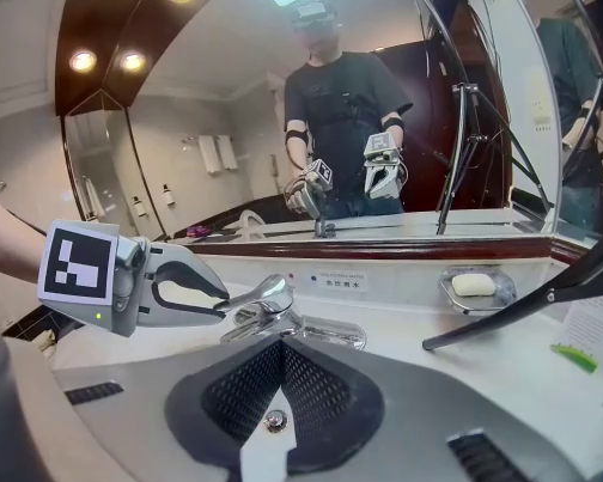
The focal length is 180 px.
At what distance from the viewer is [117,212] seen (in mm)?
912

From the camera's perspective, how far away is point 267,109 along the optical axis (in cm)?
155.7

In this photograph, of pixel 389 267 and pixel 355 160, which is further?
pixel 355 160

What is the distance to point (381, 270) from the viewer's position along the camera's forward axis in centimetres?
28.6

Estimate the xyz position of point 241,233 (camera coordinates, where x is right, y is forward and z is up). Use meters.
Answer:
(-0.357, 1.032, 0.043)

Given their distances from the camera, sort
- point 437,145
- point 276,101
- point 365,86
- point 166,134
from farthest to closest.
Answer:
point 276,101 → point 166,134 → point 437,145 → point 365,86

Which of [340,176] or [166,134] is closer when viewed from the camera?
[340,176]

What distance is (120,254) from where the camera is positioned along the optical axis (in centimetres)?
11.8

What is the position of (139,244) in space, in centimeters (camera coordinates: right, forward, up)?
(-15.5, 13.5, -0.3)

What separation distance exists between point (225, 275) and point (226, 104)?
2048 mm

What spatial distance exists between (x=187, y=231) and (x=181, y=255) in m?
1.388

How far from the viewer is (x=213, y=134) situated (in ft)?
4.985

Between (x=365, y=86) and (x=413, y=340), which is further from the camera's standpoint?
(x=365, y=86)

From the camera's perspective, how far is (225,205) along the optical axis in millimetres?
1693

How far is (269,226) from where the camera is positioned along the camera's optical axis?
105.0cm

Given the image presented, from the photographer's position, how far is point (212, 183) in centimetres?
154.4

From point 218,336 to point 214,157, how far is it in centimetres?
167.0

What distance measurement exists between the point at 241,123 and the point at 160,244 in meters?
2.030

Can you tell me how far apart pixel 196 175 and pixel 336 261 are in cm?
159.6

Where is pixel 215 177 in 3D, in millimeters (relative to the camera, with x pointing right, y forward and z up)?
(-811, 1568, 614)

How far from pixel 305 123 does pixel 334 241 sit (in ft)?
2.222

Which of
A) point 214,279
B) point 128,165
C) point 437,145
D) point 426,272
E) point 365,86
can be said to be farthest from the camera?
point 128,165

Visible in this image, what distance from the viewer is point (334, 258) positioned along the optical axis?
1.017 feet
